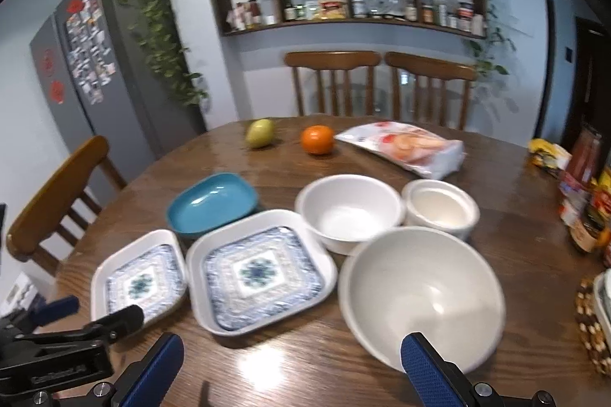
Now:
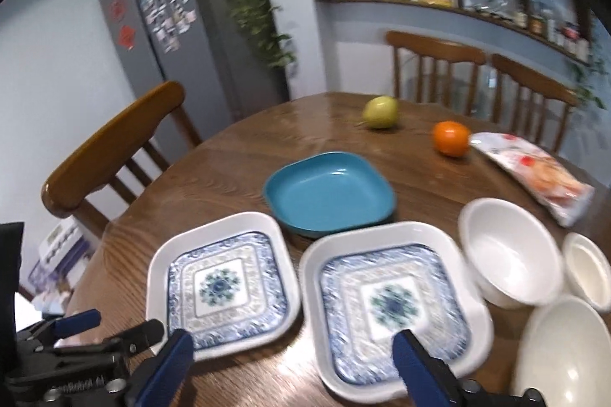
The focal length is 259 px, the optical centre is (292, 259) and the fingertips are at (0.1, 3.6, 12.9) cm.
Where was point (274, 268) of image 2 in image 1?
[175, 265]
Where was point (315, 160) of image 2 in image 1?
[203, 184]
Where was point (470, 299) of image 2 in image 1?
[318, 255]
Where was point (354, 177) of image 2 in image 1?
[229, 190]
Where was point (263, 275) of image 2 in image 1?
[167, 272]
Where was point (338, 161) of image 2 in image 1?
[219, 180]
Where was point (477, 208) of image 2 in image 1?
[315, 187]
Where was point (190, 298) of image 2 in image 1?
[122, 298]
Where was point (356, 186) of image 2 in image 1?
[230, 195]
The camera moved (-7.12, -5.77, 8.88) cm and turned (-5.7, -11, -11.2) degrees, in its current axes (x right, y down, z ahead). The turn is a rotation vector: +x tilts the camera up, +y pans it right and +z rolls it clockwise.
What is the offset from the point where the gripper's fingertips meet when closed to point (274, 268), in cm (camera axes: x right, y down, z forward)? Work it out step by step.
Same point in image 1: (175, 265)
Lens distortion: small
Corrected for the turn = (175, 265) rotated by (5.7, 11, 11.2) degrees = (233, 223)
Shift in y = 223 − 268 = -45 px
Pixels from centre = 223 − 259 = -36 px
Depth = (focal length × move down − pixels from centre × move ahead) ÷ shift = (259 × (-5.77) − (-36) × 8.88) ÷ (-45) = (-1494.43 − (-319.68)) ÷ (-45) = -1174.75 ÷ (-45) = 26.1 cm
Right of the camera = (x − centre x) × depth ÷ focal length = (274 − 292) × 26.1 ÷ 259 = -1.8 cm
Down from the camera = (y − centre y) × depth ÷ focal length = (268 − 259) × 26.1 ÷ 259 = 0.9 cm
Offset = (right, down, depth) − fingertips = (-1.8, 0.9, 26.1) − (0.1, 3.6, 12.9) = (-1.9, -2.7, 13.2) cm
Between the fingers? no
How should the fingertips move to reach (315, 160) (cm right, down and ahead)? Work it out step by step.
Same point in image 1: (203, 184)
Lens distortion: too large to triangulate
Estimated depth ≈ 32.0 cm
Right of the camera ≈ 3.1 cm
Down from the camera ≈ -12.8 cm
Offset = (right, down, depth) − fingertips = (3.1, -12.8, 32.0) − (0.1, 3.6, 12.9) = (3.0, -16.4, 19.1) cm
Between the fingers? no
